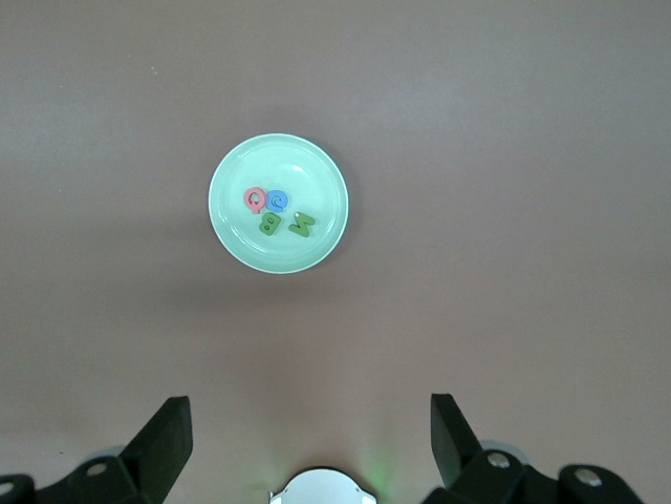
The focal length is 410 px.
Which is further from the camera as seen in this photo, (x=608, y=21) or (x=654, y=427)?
(x=654, y=427)

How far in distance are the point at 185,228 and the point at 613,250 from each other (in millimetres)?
646

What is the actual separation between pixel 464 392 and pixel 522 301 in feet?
0.577

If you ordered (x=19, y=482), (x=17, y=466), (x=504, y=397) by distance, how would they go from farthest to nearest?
(x=17, y=466) → (x=504, y=397) → (x=19, y=482)

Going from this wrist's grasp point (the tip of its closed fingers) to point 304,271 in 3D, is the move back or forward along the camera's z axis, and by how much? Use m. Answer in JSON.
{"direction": "forward", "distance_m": 0.457}

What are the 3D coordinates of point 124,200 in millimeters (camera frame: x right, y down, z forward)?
(-318, -80, 600)

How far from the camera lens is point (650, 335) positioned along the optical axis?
0.637 meters

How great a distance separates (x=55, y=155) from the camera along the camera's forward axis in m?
0.587

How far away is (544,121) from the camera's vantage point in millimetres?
564

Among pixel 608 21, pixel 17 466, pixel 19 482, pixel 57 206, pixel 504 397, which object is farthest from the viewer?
pixel 17 466

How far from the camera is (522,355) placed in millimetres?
648

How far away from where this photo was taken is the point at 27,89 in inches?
22.27

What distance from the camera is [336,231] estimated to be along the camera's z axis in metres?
0.588

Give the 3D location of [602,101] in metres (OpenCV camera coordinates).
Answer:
(0.366, -0.211, 0.556)

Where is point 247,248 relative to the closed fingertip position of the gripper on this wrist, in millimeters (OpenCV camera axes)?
(-122, -68, 436)

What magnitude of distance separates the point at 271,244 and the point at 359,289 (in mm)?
151

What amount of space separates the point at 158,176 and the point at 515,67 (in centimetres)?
52.5

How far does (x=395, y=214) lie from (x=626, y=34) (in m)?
0.386

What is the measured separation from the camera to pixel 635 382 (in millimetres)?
656

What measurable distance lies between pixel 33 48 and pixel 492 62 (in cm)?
62.9

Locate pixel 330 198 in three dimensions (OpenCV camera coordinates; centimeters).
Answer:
(-1.0, -7.9, 58.8)

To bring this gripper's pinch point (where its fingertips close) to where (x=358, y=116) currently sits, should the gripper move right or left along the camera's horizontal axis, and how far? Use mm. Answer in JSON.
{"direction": "right", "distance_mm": 39}

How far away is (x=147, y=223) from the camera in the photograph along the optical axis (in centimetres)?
60.8

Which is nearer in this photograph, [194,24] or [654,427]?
[194,24]

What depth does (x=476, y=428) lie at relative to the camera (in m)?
0.681

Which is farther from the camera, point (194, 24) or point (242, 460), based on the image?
point (242, 460)

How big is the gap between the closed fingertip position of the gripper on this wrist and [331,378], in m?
0.520
